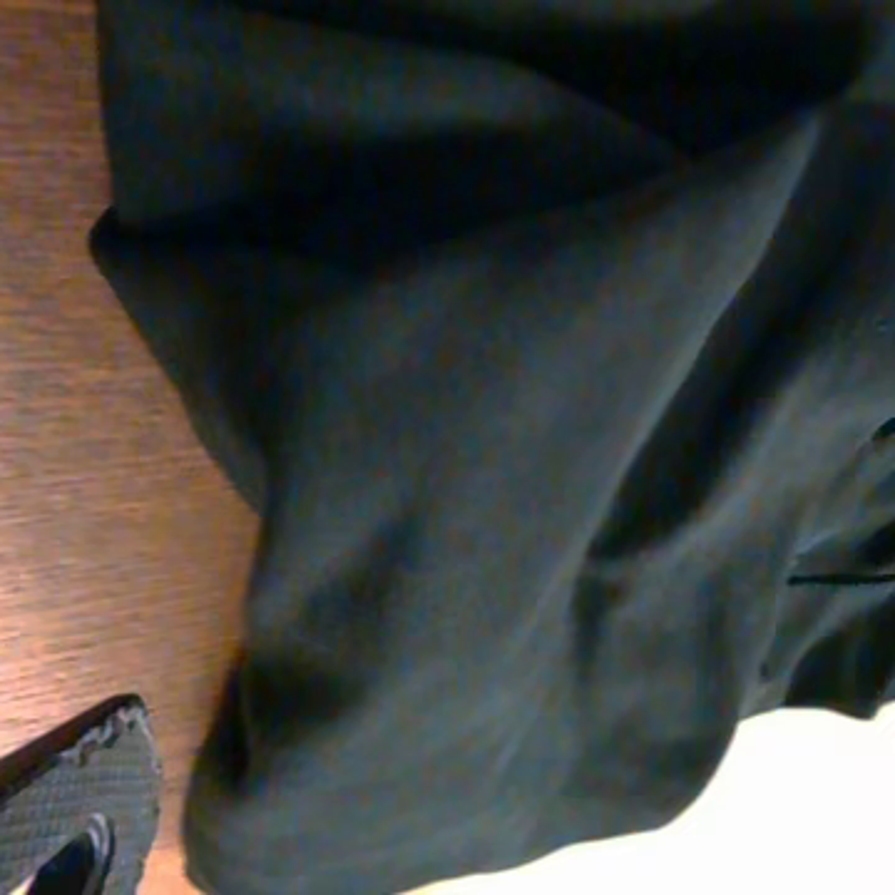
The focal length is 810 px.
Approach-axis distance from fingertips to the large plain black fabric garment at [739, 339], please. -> ~10.6 cm.
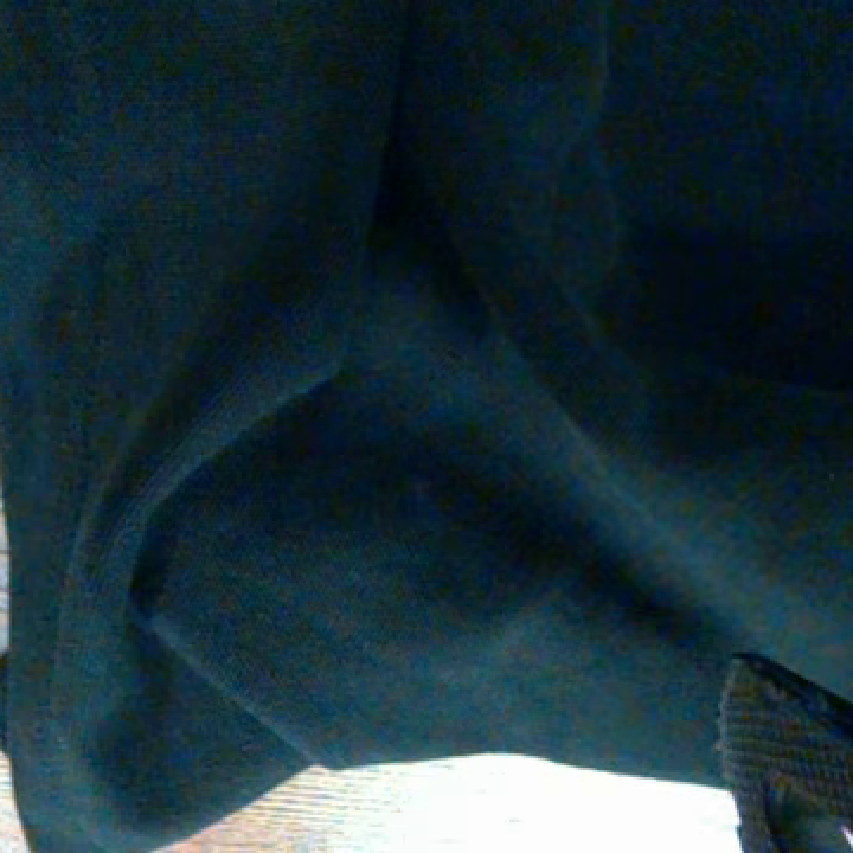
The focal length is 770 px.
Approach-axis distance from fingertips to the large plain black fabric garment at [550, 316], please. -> ~6.1 cm.
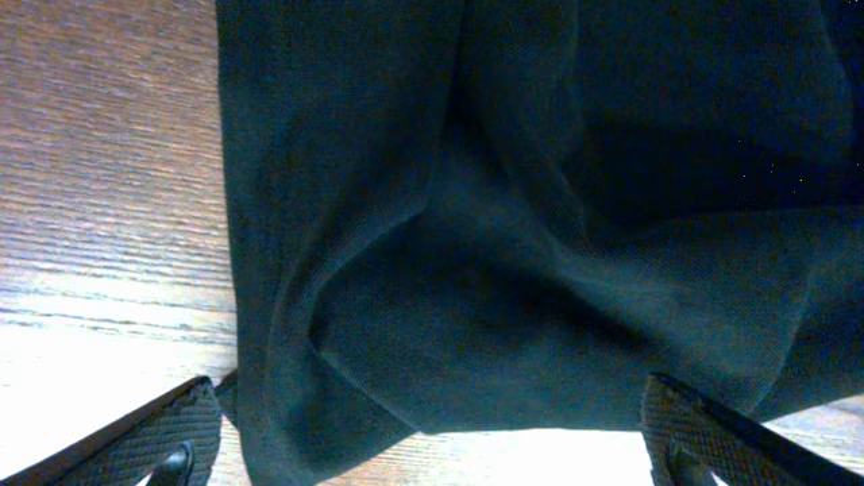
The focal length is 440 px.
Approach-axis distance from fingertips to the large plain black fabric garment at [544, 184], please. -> ~5.9 cm.
